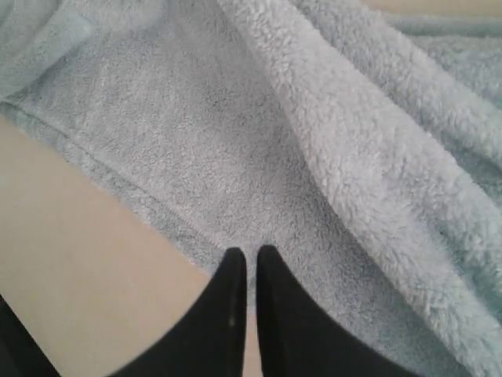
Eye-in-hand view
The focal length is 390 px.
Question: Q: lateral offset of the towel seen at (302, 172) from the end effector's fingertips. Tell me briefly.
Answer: Roughly 0.030 m right.

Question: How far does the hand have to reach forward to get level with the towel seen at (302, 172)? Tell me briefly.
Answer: The towel seen at (302, 172): 0.093 m.

